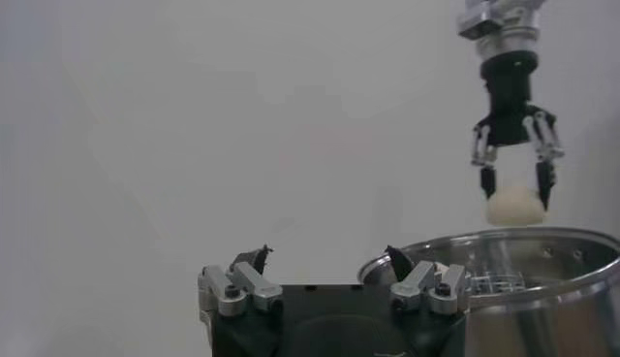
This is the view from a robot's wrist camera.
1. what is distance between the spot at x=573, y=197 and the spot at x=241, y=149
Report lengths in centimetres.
Roughly 81.5 cm.
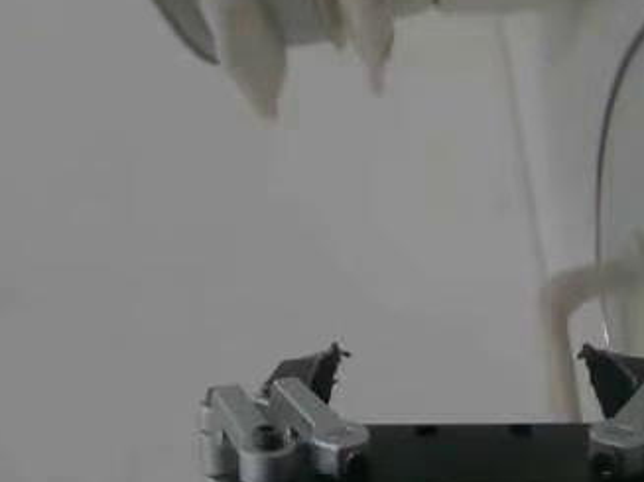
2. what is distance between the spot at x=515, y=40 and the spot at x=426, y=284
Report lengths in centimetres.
Roughly 23.9 cm.
